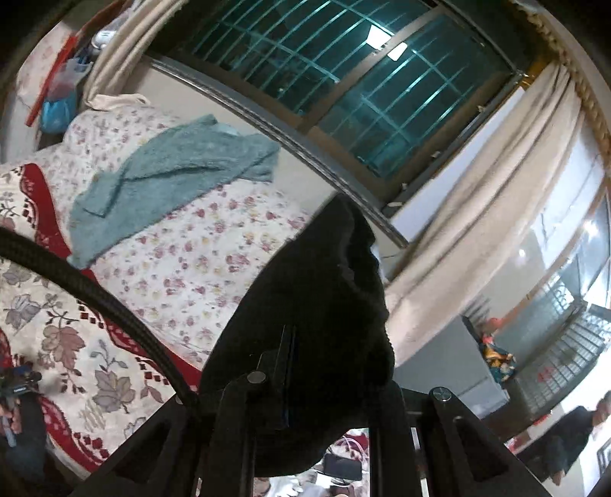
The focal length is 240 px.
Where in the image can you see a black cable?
(95,298)

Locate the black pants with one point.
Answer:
(325, 287)

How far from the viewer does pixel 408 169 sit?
90.2 centimetres

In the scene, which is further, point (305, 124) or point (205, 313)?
point (305, 124)

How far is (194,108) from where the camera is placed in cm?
68.0

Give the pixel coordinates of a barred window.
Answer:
(343, 64)

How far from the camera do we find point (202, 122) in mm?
597

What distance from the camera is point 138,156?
1.764 ft

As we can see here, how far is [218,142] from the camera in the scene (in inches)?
23.59

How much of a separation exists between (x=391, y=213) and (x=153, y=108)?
1.049 metres

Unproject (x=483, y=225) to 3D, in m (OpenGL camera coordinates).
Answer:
(0.631, 0.163, -0.660)

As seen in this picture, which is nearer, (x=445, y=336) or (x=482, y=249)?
(x=482, y=249)

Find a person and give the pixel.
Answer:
(573, 439)

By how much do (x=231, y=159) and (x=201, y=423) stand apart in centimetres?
69.8

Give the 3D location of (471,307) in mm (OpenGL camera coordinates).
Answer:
(849, -190, -989)

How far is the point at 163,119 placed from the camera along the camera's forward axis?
1.879 feet

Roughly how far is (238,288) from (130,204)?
0.473 m

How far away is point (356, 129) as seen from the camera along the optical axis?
34.11 inches

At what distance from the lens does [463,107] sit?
0.682 metres

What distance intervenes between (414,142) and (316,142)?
442mm

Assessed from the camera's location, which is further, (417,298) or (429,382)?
(429,382)
